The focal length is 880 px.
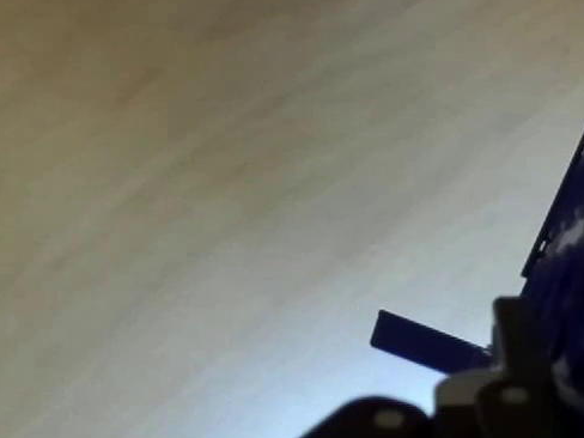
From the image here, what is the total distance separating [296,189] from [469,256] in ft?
0.398

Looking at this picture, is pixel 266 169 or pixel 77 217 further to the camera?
pixel 266 169

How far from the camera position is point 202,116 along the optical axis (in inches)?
12.16

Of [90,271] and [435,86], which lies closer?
[90,271]

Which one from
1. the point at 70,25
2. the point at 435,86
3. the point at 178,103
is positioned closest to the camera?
the point at 70,25

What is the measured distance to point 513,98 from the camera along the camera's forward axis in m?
0.398

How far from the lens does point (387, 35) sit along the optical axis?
34.0 cm

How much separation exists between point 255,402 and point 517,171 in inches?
6.55

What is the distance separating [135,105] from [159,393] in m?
0.116

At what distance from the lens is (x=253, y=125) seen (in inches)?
12.74

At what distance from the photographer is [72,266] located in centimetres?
29.8

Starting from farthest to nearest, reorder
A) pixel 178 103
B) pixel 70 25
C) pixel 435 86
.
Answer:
pixel 435 86 > pixel 178 103 > pixel 70 25

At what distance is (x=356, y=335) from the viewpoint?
0.404 metres

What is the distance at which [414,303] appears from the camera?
419mm

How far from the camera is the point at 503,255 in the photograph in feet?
1.451

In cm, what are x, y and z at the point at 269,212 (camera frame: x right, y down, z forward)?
(-0.8, -0.2, 34.5)

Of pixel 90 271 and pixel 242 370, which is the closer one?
pixel 90 271

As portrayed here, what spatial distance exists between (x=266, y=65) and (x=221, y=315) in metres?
0.099

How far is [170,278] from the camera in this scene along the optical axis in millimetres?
326

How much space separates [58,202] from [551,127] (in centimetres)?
24.2

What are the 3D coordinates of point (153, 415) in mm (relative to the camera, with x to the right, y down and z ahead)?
(-52, 76, 348)

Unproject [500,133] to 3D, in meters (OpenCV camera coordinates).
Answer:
(0.097, -0.040, 0.402)
